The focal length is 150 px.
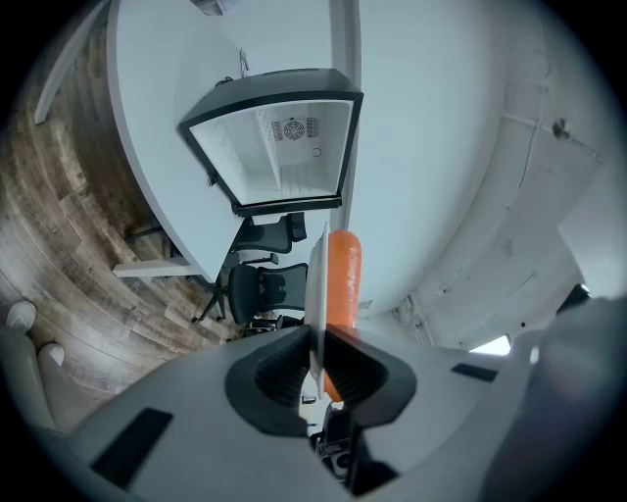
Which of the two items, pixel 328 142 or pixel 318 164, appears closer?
pixel 328 142

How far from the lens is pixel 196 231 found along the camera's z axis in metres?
0.372

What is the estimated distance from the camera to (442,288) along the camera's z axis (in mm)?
1938

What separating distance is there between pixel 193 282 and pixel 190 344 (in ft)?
1.789

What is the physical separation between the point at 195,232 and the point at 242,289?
988mm

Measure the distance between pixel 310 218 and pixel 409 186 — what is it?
0.966 meters

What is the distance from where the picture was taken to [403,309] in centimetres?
303.3

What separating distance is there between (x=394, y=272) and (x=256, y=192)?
7.241ft

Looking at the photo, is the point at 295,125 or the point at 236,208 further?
the point at 236,208

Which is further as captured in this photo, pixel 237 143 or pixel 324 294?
pixel 237 143

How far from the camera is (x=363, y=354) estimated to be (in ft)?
0.211

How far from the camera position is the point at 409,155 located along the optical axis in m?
0.938

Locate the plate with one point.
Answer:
(316,285)

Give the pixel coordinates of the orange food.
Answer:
(344, 279)

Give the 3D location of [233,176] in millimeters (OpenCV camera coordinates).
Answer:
(-321, -299, 513)

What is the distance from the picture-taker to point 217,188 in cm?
47.9

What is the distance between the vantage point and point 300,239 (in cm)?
130.4

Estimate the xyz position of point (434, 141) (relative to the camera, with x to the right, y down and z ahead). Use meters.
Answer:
(0.979, -0.894, 0.830)

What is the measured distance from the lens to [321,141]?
566 mm
